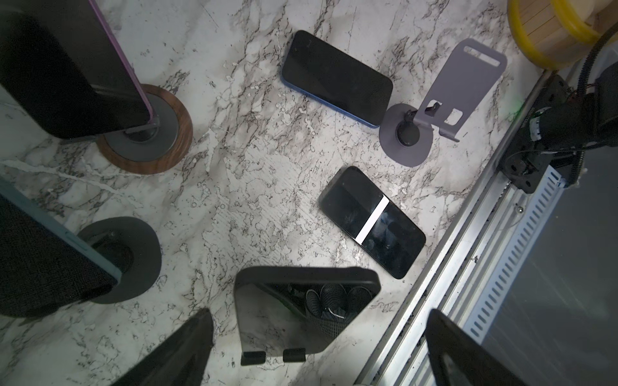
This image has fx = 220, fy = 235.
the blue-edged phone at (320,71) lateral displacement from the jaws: Right: 6 mm.
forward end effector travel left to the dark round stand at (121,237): 121 mm.
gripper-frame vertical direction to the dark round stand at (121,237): Down.
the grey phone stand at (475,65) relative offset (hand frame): Right: 154 mm, then up: 100 mm, then forward: 178 mm.
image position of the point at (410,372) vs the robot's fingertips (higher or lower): Lower.
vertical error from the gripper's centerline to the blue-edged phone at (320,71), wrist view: Up: 97 mm.
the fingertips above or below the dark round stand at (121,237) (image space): Below.
